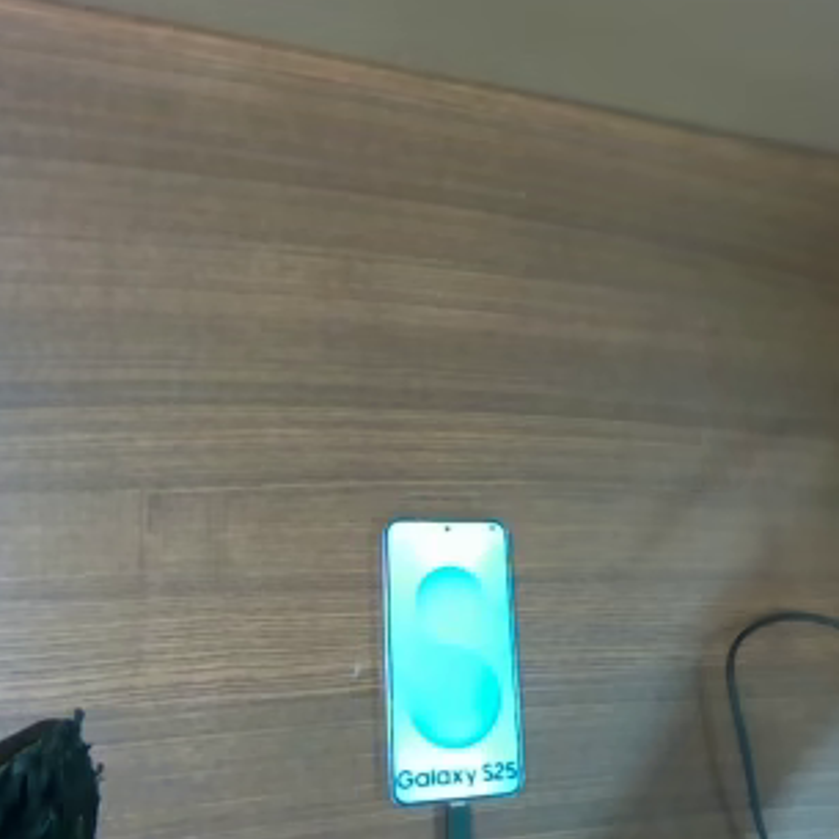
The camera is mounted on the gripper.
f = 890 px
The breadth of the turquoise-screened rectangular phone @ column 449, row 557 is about 7 cm.
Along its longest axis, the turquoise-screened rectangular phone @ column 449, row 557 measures 14 cm.
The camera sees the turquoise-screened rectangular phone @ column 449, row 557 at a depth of 49 cm.
